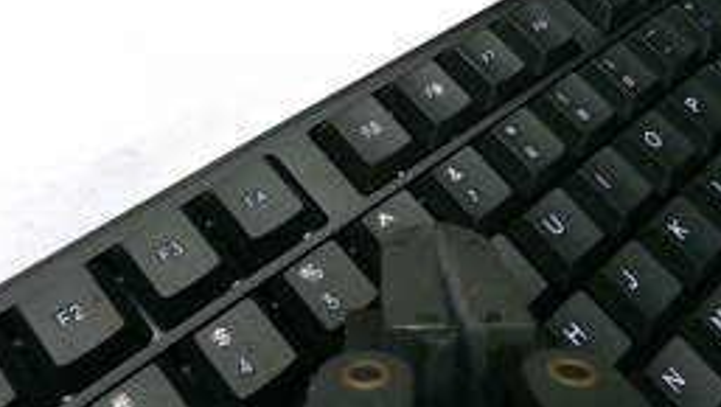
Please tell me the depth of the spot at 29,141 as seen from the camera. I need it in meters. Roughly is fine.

Maybe 0.14 meters.

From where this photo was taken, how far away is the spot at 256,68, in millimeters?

I'd estimate 164 millimeters.

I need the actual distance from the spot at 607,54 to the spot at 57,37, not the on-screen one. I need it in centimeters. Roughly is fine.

That's roughly 14 centimeters.

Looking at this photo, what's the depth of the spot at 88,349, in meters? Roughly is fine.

The camera is 0.10 meters from the spot at 88,349.

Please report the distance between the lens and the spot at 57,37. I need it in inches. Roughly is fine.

Depth: 6 inches.

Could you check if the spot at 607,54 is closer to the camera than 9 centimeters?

No.

